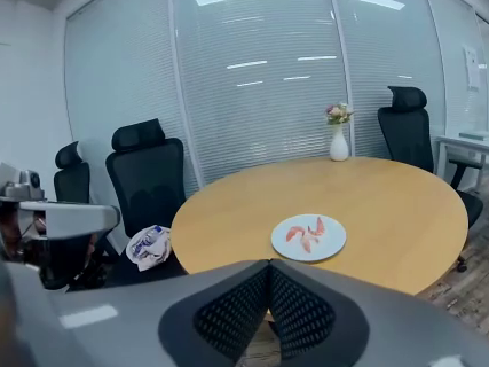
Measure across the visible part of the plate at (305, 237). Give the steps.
True span: about 15.1 cm
Edge pixels: (271, 237), (346, 237)
Apparent span = 346 - 271 = 75 px
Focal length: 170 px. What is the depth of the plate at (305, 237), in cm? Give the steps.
Distance = focal length * true span / apparent span = 170 * 15.1 / 75 = 34.2 cm
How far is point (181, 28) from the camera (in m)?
0.862
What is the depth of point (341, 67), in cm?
100.2
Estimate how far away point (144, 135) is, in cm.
91.8
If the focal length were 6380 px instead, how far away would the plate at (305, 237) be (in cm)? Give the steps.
Distance = focal length * true span / apparent span = 6380 * 15.1 / 75 = 1284.5 cm
